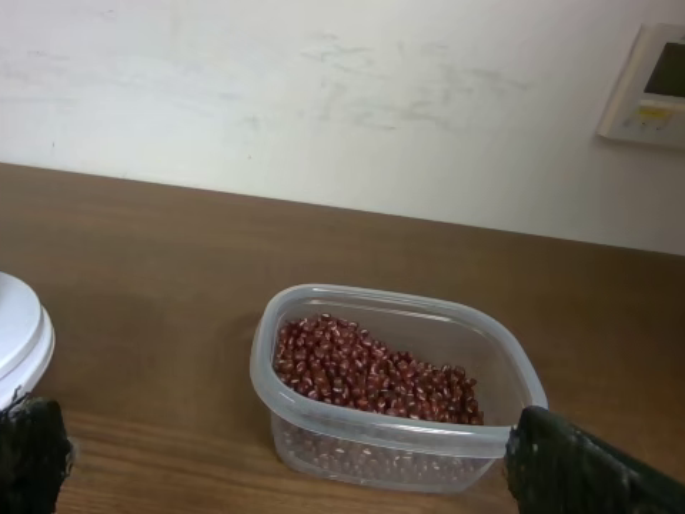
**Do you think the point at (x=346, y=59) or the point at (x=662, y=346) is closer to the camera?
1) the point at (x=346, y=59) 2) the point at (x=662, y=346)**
2) the point at (x=662, y=346)

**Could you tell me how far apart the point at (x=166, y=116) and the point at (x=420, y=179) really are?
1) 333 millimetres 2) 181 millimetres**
1) 333 millimetres

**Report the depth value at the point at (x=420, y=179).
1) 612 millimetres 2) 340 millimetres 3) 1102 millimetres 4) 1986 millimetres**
1) 612 millimetres

